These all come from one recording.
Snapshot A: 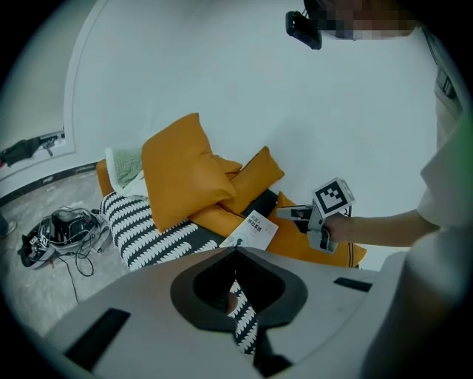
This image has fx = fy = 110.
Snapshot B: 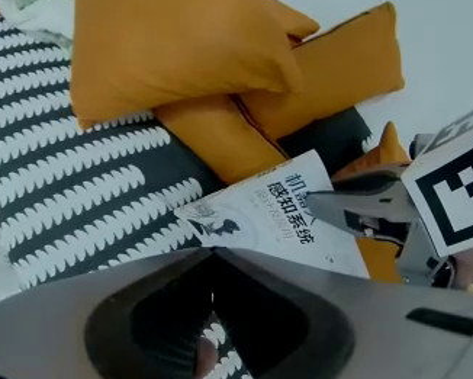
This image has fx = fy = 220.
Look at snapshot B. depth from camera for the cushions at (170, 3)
~220 mm
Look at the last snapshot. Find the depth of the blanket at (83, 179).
~325 mm
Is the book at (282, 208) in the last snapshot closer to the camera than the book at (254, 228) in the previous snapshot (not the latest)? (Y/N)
Y
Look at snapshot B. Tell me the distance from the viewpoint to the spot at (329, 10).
~397 mm
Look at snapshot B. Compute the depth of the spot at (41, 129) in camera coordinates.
~291 mm
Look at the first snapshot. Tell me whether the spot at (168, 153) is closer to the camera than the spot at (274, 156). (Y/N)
Y
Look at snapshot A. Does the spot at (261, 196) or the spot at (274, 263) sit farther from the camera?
the spot at (261, 196)
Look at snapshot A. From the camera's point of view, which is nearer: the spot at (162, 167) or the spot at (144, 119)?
the spot at (162, 167)
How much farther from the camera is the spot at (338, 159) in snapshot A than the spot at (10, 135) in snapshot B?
177 mm
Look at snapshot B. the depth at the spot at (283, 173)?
~242 mm
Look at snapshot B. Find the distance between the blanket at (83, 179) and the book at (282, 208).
~319 mm
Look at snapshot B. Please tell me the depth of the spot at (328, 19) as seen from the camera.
~410 mm
